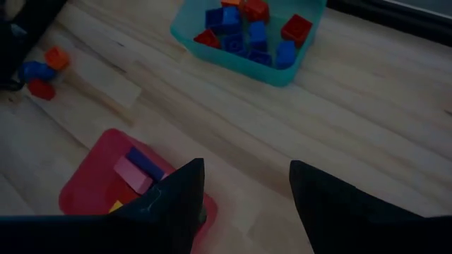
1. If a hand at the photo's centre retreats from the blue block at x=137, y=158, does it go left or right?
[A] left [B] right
[B] right
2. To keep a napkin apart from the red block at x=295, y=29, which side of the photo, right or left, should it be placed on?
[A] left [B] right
[A] left
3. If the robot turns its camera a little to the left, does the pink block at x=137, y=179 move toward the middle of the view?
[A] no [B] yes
[B] yes
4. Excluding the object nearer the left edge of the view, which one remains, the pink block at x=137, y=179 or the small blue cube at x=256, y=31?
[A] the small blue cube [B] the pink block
[A] the small blue cube
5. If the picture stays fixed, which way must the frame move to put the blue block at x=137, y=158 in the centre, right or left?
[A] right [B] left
[B] left
